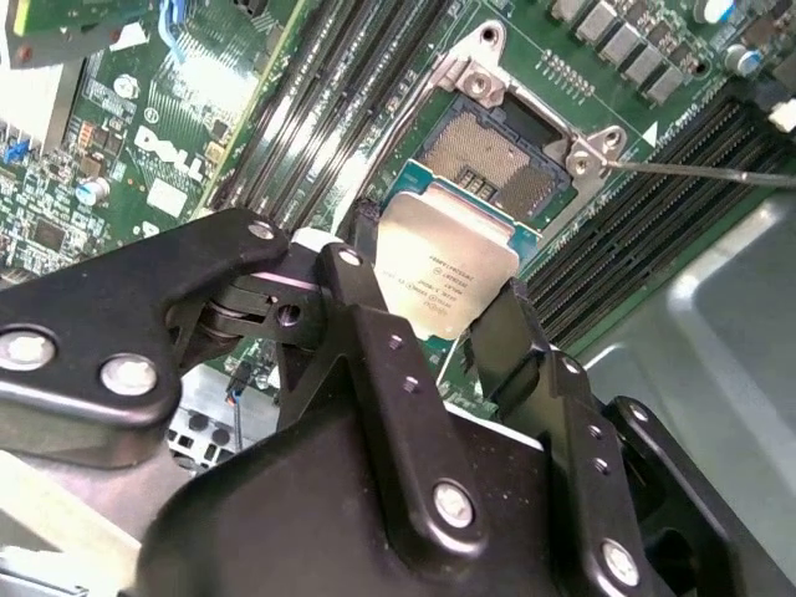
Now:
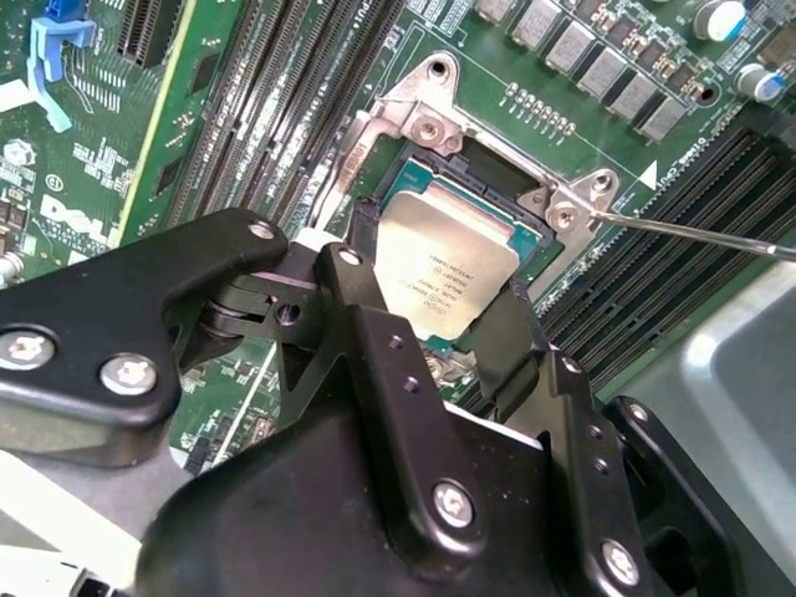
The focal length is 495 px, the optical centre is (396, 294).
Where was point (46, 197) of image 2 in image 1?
[142, 128]
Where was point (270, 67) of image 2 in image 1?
[353, 25]
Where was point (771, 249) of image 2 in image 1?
[744, 177]
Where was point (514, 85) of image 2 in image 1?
[548, 51]
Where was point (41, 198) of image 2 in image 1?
[137, 129]
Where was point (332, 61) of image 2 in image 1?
[404, 23]
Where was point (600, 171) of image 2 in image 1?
[611, 128]
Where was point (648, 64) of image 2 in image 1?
[656, 40]
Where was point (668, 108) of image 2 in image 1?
[670, 76]
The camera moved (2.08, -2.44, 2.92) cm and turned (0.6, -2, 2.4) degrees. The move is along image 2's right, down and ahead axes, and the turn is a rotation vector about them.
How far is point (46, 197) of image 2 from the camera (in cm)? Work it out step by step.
In image 1: (142, 128)
Lens distortion: small
Without the rotation = (142, 128) rotated by (-0.6, 2, -2.4) degrees = (158, 147)
Disparity in x = 158 - 46 = 112 px
Pixels from centre = 158 - 396 = -238 px
Depth = (focal length * move right - pixels from centre * move ahead) / disparity = (495 * 2.08 - (-238) * 2.92) / 112 = (1029.6 - (-694.96)) / 112 = 1724.56 / 112 = 15.4 cm
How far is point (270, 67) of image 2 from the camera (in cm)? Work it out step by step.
In image 1: (353, 25)
Lens distortion: small
Without the rotation = (353, 25) rotated by (-0.6, 2, -2.4) degrees = (360, 34)
Disparity in x = 360 - 270 = 90 px
Pixels from centre = 360 - 396 = -36 px
Depth = (focal length * move right - pixels from centre * move ahead) / disparity = (495 * 2.08 - (-36) * 2.92) / 90 = (1029.6 - (-105.12)) / 90 = 1134.72 / 90 = 12.6 cm
